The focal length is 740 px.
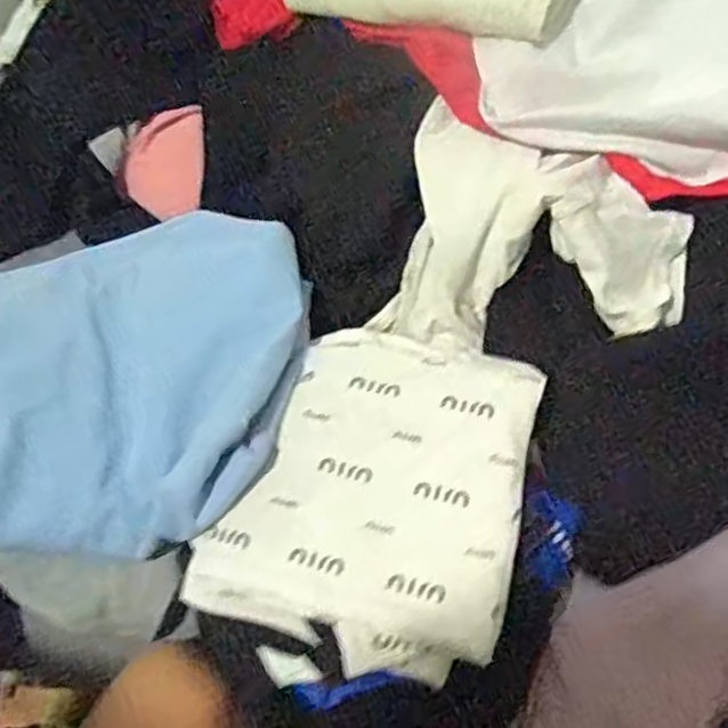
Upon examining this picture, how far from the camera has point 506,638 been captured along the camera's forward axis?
434mm

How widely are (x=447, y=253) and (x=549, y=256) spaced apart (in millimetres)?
69

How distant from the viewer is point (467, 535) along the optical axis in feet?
1.37

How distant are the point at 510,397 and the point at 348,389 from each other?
0.10 meters

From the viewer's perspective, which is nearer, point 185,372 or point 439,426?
point 439,426

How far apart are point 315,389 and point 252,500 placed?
80 mm

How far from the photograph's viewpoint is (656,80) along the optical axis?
492 mm

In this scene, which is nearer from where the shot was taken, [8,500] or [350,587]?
[350,587]

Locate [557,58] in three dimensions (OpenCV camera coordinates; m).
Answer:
(0.130, -0.205, 0.499)

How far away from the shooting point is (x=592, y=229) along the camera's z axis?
467 mm

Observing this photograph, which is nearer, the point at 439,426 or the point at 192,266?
the point at 439,426

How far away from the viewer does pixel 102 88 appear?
704 millimetres

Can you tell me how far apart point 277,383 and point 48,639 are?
0.23 m

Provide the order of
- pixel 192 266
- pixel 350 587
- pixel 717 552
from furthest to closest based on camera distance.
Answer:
pixel 192 266, pixel 717 552, pixel 350 587

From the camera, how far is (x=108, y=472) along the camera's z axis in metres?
0.48

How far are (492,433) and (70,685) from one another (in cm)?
31.8

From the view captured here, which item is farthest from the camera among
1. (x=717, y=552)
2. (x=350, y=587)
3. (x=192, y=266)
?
(x=192, y=266)

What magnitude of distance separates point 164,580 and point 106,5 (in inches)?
20.15

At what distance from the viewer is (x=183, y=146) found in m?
0.59

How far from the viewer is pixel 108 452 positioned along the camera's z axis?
48.2cm

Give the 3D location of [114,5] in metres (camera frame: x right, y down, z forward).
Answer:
(-0.227, -0.327, 0.675)

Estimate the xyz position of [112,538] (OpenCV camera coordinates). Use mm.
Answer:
(-161, 111, 474)

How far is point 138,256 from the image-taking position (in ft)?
1.77
